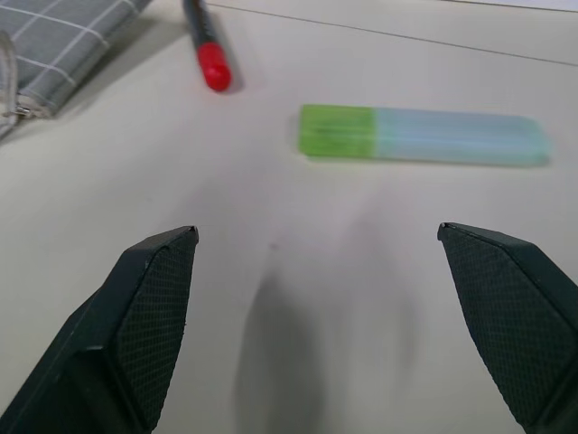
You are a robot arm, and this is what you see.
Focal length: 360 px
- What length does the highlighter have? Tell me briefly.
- The longest visible dimension of the highlighter is 11.9 cm.
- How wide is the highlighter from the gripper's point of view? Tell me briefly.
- The real width of the highlighter is roughly 2.5 cm.
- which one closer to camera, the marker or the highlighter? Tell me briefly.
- Of the marker and the highlighter, the lower depth value goes to the highlighter.
